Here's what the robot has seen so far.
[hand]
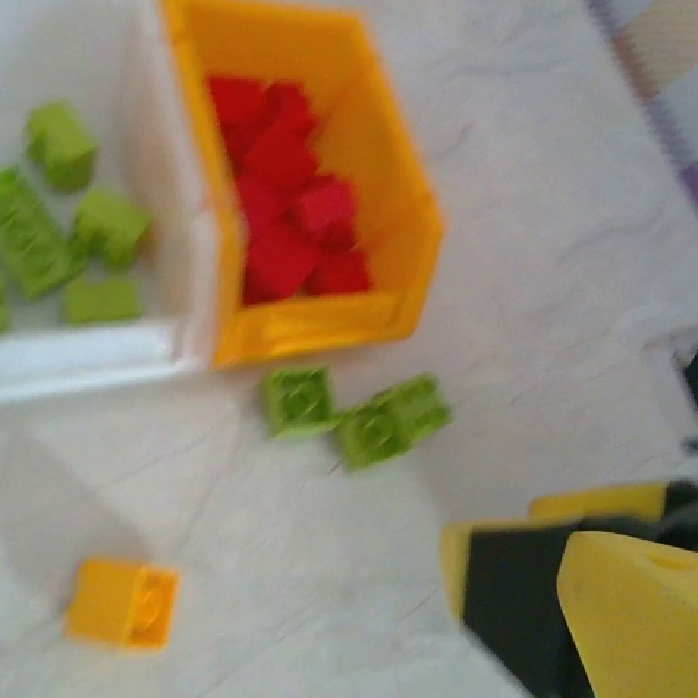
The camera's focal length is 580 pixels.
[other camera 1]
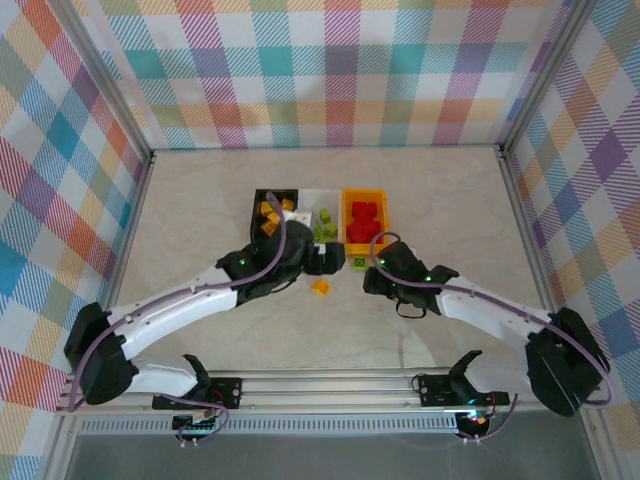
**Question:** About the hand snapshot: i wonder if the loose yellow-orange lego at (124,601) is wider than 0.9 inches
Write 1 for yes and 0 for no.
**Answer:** 1

